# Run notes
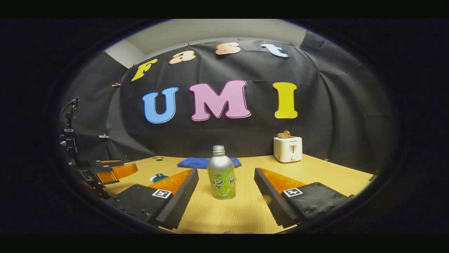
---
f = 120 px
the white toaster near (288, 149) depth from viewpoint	52 cm.
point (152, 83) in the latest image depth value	64 cm.
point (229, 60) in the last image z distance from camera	66 cm.
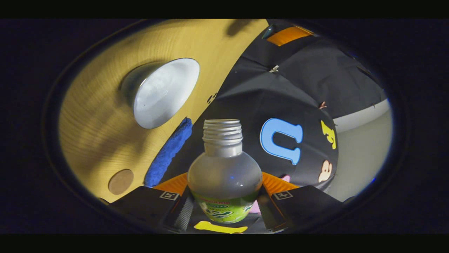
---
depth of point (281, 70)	50 cm.
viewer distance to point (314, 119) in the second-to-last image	65 cm.
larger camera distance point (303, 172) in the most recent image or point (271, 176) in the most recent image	Point (303, 172) in the most recent image.
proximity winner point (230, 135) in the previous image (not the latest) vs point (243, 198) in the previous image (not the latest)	Point (243, 198) in the previous image (not the latest).
